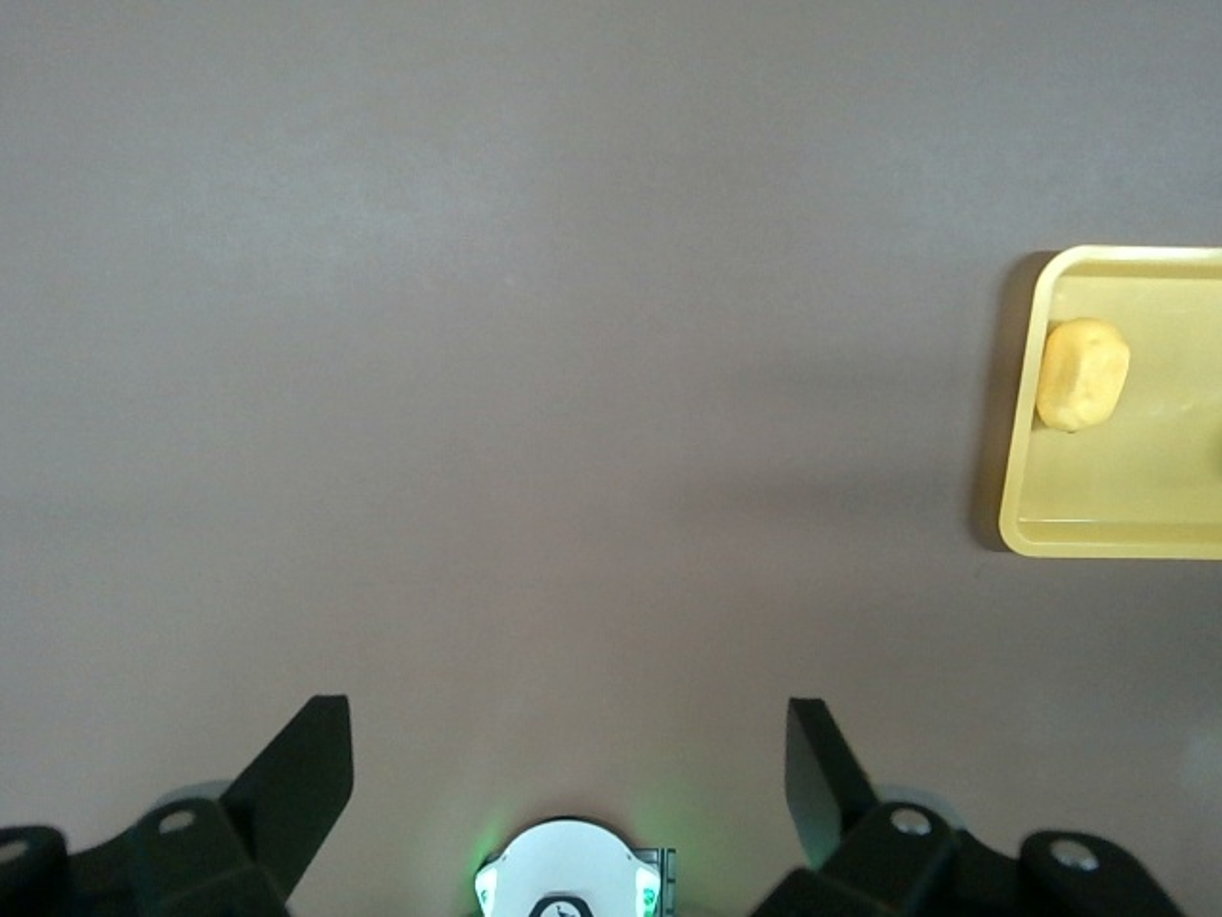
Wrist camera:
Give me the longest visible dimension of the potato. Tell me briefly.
It comes to about 90 mm.
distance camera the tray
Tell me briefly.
That's 652 mm.
